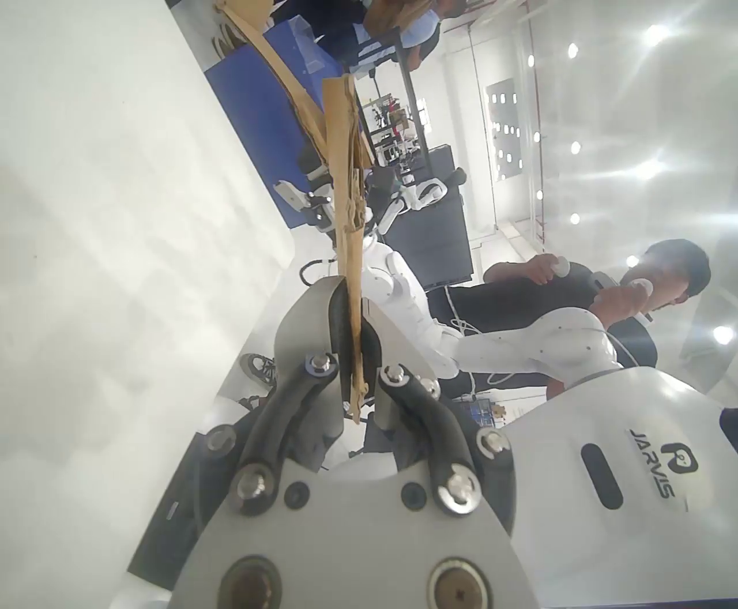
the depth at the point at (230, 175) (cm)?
About 48.8cm.
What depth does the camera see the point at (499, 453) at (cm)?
About 6.9cm.
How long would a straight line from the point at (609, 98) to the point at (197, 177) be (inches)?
About 239.5in.
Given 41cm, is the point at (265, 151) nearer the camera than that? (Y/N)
N.
